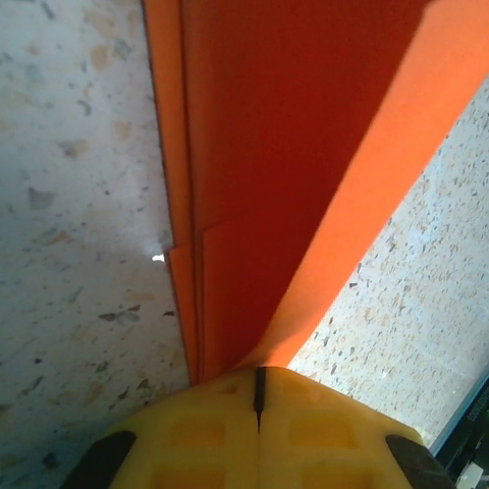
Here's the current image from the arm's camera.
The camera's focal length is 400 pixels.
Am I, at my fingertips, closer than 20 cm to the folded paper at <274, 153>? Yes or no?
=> yes
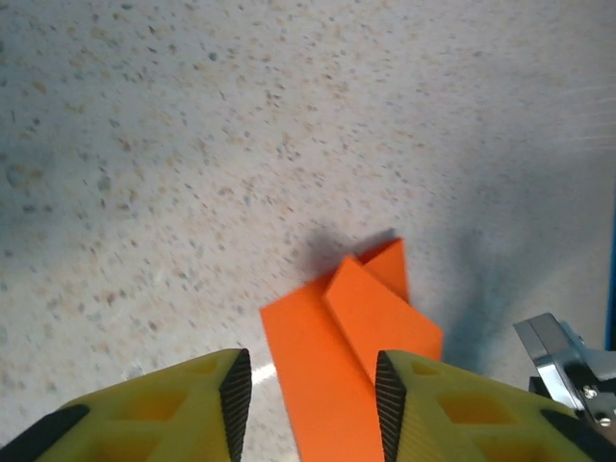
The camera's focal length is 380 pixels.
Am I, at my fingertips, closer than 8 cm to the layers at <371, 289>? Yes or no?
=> no
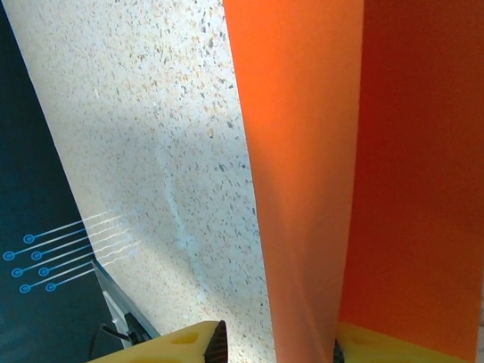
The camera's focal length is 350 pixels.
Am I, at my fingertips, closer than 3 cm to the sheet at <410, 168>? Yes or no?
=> no
